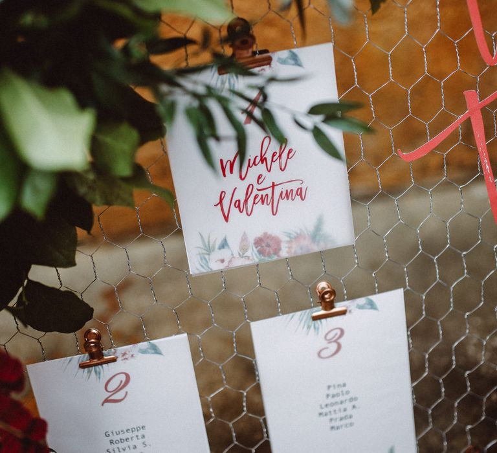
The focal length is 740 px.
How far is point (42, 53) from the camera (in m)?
0.331
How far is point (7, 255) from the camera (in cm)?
41.3
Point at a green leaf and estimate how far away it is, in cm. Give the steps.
Position in the image: (51, 309)
Endpoints: (17, 301), (91, 318)
Apparent span = sqrt((91 - 17)^2 + (318 - 301)^2) = 76 px
Actual span: about 4.5 cm
Distance = focal length * actual span / apparent span = 740 * 4.5 / 76 = 43.8 cm
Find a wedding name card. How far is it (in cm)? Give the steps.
Position in the image: (267, 176)
Endpoints: (228, 267), (306, 48)
Apparent span = sqrt((306 - 228)^2 + (267 - 48)^2) = 232 px
Actual span: about 15.0 cm
Distance = focal length * actual span / apparent span = 740 * 15.0 / 232 = 47.8 cm
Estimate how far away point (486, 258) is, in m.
0.541
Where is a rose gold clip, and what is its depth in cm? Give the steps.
Position in the image: (245, 46)
Endpoints: (231, 20), (256, 67)
Apparent span = sqrt((256 - 231)^2 + (67 - 20)^2) = 53 px
Actual span: about 3.2 cm
Distance = focal length * actual span / apparent span = 740 * 3.2 / 53 = 44.7 cm
